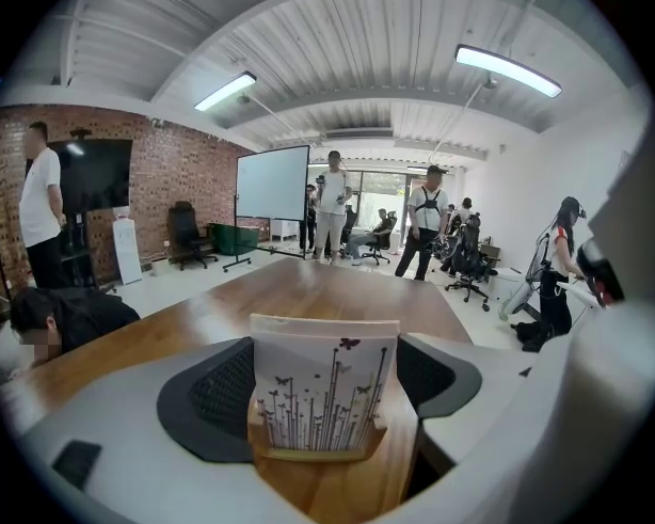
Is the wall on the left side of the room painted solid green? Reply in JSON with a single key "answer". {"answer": "no"}
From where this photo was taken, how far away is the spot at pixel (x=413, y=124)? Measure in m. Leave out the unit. 2.45
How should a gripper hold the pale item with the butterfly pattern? Gently, by its sides, without squeezing hard.
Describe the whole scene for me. This is a wide fisheye view of a bright indoor workspace with a corrugated ceiling, white walls and a brick wall on the left. Several people are standing or sitting around the room among office chairs, a standing board and a large dark screen. A wooden table is in the foreground, and a pale item decorated with butterflies and plant stems is close to the camera.
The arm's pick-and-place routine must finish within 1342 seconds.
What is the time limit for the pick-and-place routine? The routine must finish within 1342 seconds.
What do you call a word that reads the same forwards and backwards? A word that reads the same in both directions is called a palindrome.
